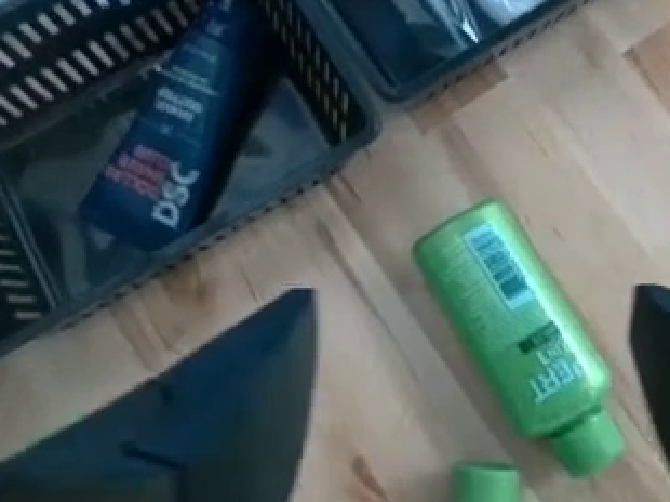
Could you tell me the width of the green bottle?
1.5 inches

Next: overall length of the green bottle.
3.9 inches

